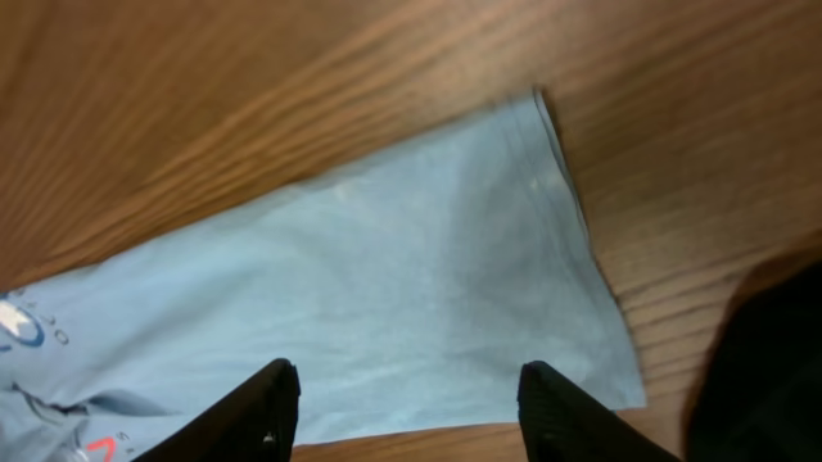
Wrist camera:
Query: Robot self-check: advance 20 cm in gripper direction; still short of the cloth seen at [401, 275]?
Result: nope
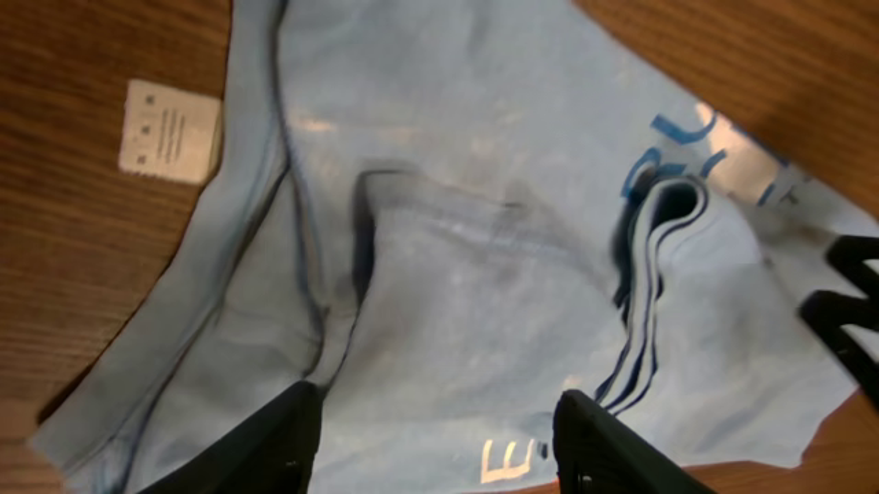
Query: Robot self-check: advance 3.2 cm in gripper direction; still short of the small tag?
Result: yep
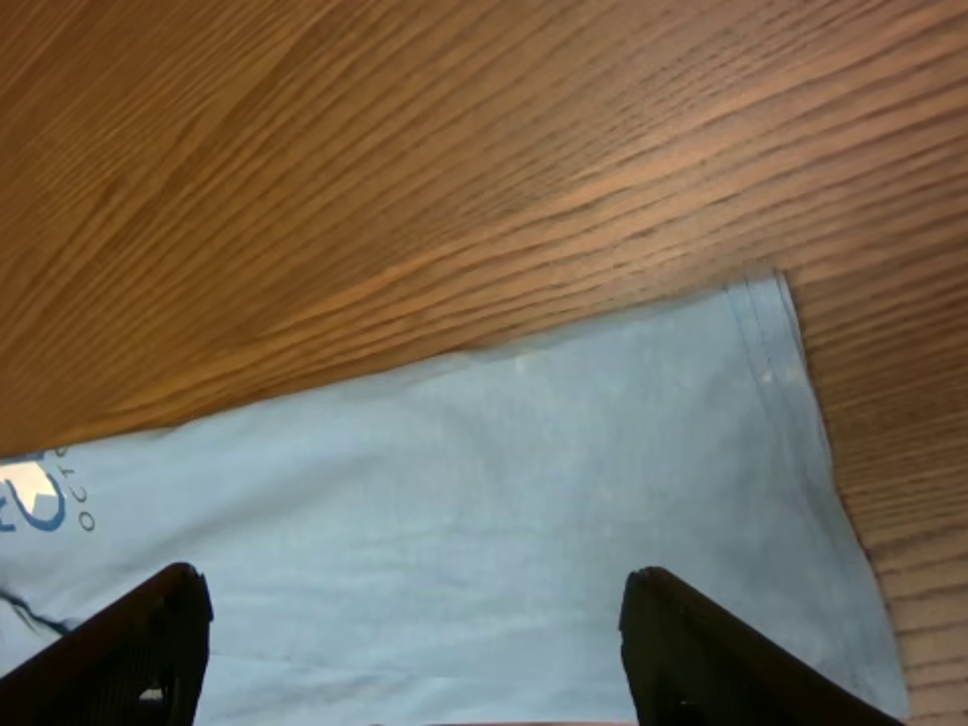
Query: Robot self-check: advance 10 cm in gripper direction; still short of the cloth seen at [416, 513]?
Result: yep
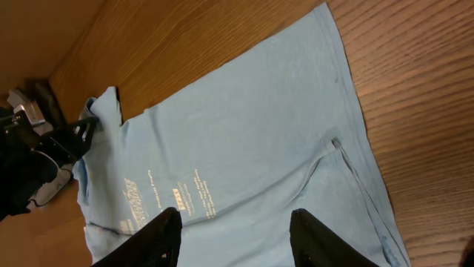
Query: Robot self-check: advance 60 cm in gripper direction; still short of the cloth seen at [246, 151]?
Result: nope
